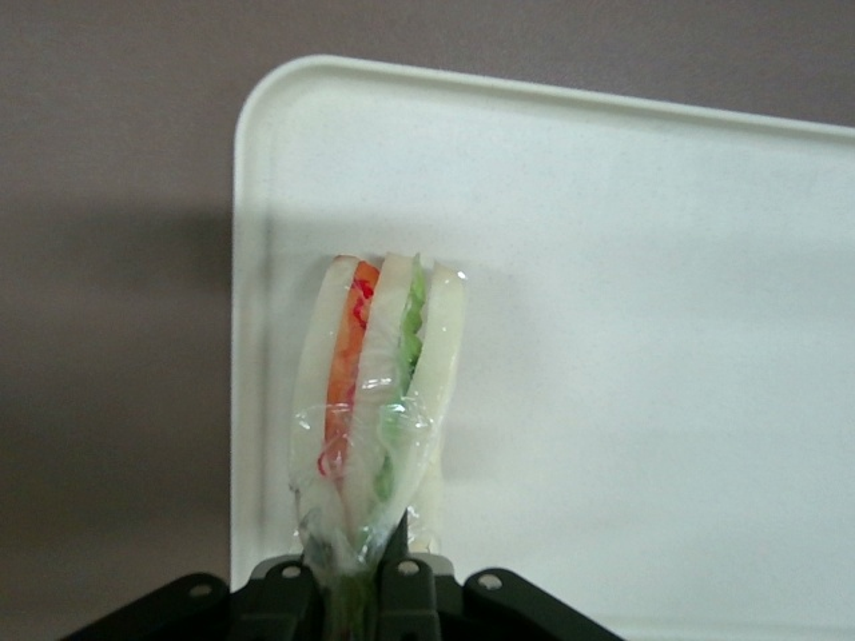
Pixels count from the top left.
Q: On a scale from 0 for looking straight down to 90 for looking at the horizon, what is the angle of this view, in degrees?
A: 15°
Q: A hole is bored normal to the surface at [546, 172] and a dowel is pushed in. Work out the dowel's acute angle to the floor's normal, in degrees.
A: 1°
